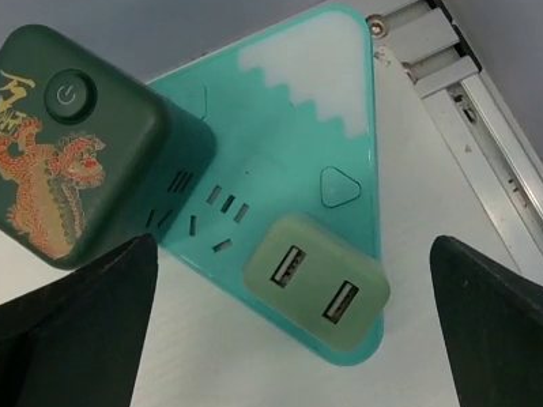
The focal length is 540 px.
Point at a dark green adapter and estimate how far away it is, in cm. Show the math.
Pixel: (61, 150)
Edge pixels: (20, 241), (125, 74)
Apparent size = √((125 - 20)² + (241 - 74)²) = 197 px
True size ≈ 6.0 cm
Distance = focal length · true size / apparent size = 540 · 6.0 / 197 = 16.4 cm
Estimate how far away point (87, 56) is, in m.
0.17
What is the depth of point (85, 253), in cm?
16.1
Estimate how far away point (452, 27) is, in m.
0.27
